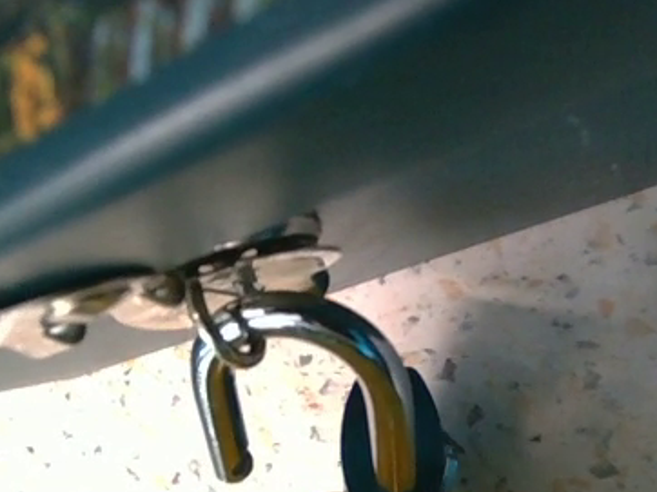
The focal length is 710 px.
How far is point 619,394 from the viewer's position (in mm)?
86

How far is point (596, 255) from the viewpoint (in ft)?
0.288

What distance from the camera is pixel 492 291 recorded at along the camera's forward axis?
0.095 m

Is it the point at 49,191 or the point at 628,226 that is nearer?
the point at 49,191

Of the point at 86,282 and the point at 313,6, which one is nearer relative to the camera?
the point at 313,6

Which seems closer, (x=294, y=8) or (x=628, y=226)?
(x=294, y=8)

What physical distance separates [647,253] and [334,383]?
4.9cm

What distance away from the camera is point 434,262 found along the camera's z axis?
99 mm

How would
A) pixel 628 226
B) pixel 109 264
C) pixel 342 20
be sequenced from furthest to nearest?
pixel 628 226
pixel 109 264
pixel 342 20

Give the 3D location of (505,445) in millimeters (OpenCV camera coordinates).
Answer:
(24, 27, 94)

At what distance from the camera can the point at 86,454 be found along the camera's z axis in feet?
0.447

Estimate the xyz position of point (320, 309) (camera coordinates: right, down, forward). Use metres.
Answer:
(-0.001, 0.006, 0.065)

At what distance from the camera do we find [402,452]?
0.227 ft

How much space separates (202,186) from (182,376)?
8.3 centimetres

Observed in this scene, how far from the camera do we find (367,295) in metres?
0.105

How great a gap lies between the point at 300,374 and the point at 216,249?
5.4 cm

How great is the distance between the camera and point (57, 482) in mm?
140

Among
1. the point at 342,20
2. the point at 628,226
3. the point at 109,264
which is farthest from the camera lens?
the point at 628,226

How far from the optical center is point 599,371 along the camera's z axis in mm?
87

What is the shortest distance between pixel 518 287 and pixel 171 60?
6.5 centimetres

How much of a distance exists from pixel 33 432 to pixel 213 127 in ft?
0.406

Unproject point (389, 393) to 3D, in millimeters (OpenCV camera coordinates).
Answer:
(6, 14, 67)

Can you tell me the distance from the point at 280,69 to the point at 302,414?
8.1cm
